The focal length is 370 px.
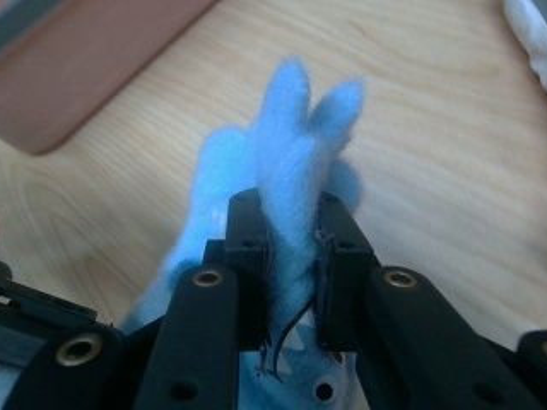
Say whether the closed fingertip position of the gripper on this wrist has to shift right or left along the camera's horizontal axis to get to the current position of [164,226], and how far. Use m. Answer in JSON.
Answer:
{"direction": "left", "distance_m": 0.062}

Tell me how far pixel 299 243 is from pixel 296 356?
24 mm

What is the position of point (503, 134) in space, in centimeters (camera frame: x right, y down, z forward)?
(11.3, -3.5, 19.0)

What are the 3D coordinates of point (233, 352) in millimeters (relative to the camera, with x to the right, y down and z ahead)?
(-6, 21, 52)

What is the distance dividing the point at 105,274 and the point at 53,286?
3.3cm

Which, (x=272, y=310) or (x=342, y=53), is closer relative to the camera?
(x=272, y=310)

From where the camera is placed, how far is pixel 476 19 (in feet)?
0.751

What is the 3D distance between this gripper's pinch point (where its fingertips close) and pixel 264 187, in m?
0.029

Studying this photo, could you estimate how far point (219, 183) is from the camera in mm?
98

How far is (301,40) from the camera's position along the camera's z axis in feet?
0.832

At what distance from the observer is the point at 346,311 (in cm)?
7.5

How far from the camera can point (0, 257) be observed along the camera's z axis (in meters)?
0.223

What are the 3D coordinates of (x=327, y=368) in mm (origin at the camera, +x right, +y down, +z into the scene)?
(11, 34, 77)

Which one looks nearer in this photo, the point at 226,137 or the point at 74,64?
the point at 226,137

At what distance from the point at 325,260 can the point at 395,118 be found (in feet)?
0.512

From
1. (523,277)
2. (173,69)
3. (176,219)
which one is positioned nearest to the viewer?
(523,277)

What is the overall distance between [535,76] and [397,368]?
0.683ft

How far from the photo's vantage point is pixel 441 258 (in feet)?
0.554

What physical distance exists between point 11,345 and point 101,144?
7.93 inches

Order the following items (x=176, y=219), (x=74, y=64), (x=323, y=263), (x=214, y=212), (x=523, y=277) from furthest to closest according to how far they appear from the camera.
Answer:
(x=74, y=64) > (x=176, y=219) > (x=523, y=277) > (x=214, y=212) > (x=323, y=263)

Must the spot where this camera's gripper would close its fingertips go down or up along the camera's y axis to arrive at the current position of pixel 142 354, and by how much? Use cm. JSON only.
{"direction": "down", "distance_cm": 1.8}

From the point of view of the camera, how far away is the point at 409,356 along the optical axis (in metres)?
0.053

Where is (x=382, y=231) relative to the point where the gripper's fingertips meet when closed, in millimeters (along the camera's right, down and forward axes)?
(51, 6, 67)

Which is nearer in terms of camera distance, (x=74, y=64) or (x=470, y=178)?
(x=470, y=178)

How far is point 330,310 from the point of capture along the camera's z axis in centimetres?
7.5

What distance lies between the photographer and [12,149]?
0.269 meters

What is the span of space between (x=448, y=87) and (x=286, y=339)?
0.608ft
